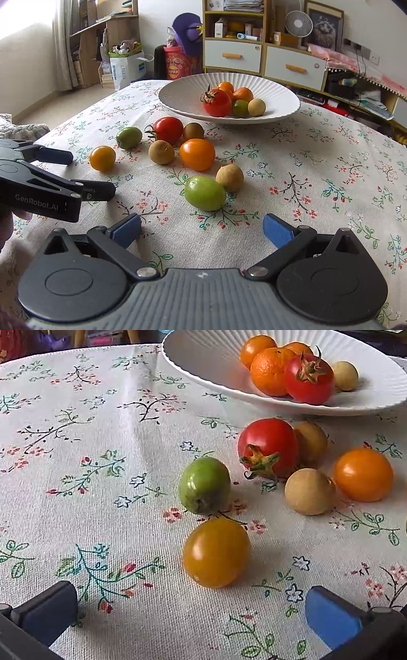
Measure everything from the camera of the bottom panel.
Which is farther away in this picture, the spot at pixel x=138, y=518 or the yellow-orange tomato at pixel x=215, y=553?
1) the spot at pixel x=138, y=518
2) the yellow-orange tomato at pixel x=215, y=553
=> 1
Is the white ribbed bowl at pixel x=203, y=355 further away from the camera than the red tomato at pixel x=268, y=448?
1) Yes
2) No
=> 1
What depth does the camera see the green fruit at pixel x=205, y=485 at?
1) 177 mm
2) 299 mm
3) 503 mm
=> 1
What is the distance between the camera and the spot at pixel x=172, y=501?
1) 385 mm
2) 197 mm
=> 2
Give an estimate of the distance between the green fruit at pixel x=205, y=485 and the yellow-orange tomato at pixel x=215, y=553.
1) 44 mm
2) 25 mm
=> 1
